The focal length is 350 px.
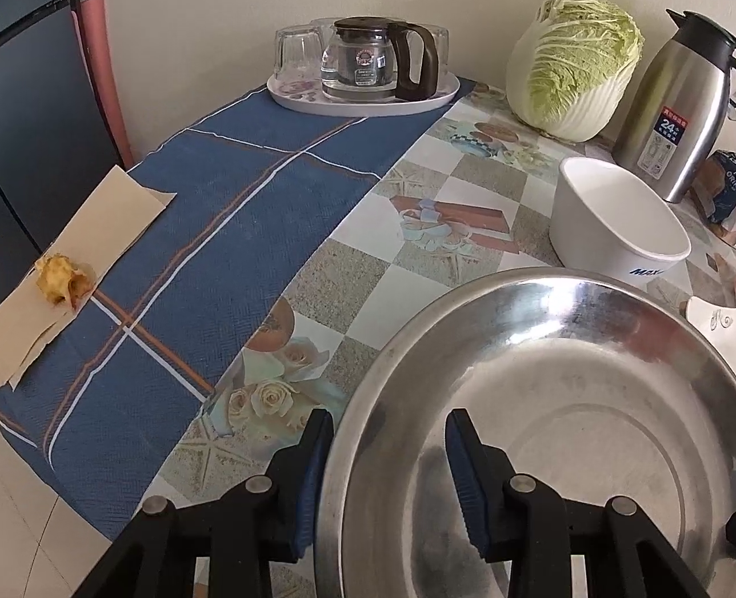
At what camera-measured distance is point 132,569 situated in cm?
4.4

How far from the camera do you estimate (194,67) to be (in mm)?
693

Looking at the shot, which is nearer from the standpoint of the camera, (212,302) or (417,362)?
(417,362)

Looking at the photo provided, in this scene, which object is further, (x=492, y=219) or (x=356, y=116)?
(x=356, y=116)

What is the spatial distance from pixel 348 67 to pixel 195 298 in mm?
317

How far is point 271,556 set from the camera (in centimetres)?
6.0

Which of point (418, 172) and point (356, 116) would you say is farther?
point (356, 116)

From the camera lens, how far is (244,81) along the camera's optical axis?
684 mm

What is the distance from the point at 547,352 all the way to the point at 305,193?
0.693 feet

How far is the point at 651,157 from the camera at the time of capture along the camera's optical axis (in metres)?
0.30

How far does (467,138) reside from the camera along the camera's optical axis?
0.34m

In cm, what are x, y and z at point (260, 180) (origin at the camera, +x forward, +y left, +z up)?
(28.5, 9.4, 10.5)

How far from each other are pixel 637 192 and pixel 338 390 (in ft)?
0.92

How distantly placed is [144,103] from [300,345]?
1191 mm

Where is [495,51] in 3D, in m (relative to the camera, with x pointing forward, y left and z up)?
(0.426, -0.192, 0.398)

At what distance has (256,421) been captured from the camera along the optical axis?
16.5cm

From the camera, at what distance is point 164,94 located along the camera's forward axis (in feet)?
2.62

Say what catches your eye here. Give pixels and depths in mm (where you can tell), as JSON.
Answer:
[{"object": "blue cloth", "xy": [205, 256], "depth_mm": 233}, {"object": "food scrap", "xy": [62, 278]}, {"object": "large steel basin", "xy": [587, 450], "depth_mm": 122}, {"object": "steel thermos", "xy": [679, 108]}, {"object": "cabbage", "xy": [575, 67], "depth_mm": 268}]
